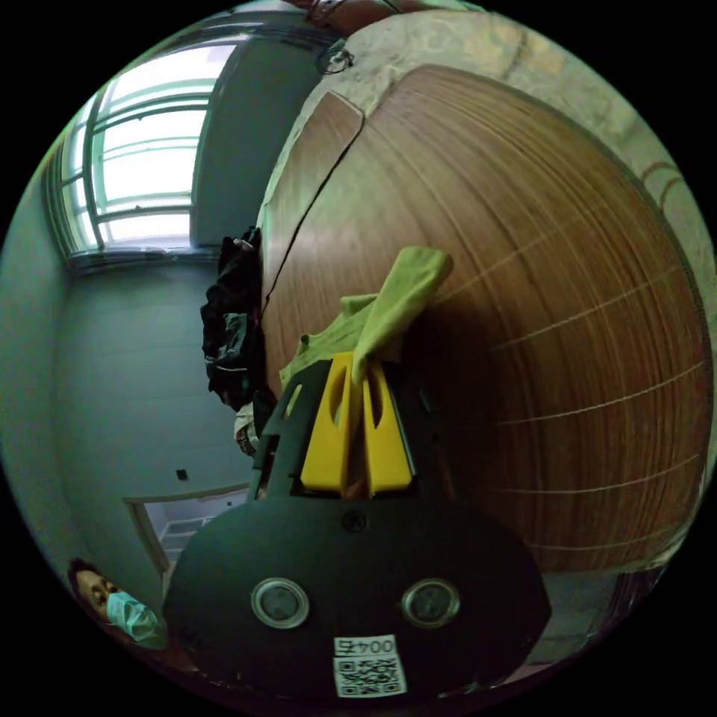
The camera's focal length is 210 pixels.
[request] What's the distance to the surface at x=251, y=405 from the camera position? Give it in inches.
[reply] 49.4 in
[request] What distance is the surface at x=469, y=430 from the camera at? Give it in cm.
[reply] 21.6 cm
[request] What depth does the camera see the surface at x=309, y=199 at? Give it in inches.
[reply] 21.4 in
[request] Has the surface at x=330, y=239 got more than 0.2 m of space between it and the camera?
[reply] yes
